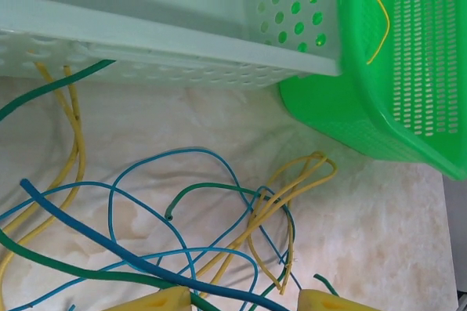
- If the robot shifts sideways to the camera's left, does it go toward or away from the green basket at (405, 107)?
- Away from.
- If the robot turns its camera a little to the right, does the green basket at (405, 107) move toward the middle of the view?
- Yes.
